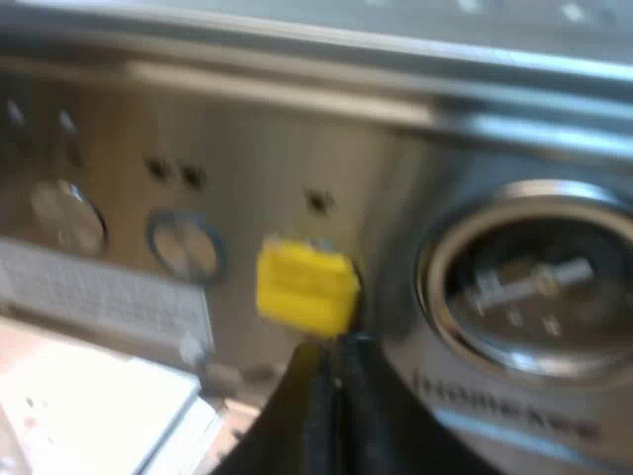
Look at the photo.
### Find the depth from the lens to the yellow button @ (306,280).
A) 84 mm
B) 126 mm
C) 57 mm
B)

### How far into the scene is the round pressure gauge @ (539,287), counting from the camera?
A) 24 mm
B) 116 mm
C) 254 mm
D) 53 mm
B)

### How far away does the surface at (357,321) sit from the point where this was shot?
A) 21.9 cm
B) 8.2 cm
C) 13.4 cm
C)

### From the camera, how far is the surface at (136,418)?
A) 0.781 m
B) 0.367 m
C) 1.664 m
B)

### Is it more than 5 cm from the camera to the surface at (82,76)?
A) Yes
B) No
A)

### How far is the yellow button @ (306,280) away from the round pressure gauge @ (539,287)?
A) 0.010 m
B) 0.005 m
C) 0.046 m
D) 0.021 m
C)

